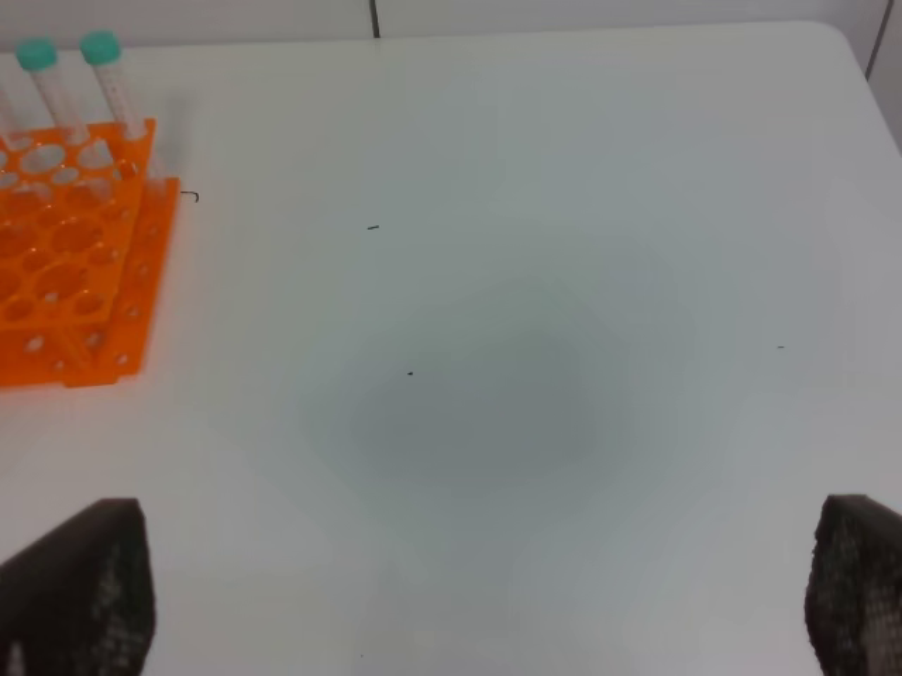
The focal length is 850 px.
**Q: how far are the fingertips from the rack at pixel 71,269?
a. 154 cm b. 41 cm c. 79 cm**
b. 41 cm

